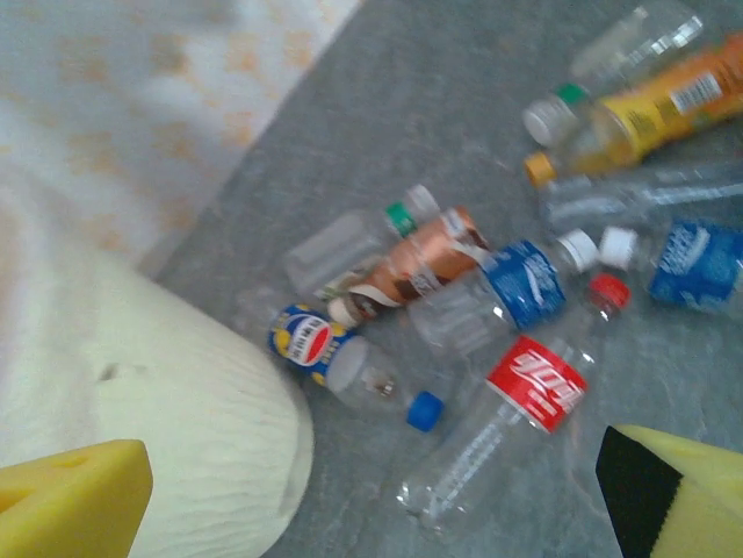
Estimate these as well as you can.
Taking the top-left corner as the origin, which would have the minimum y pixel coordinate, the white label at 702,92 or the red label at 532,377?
The white label
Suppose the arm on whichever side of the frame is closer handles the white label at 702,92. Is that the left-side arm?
No
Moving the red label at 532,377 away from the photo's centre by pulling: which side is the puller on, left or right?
Right
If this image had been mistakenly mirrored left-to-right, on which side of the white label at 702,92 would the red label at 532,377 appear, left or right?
Right
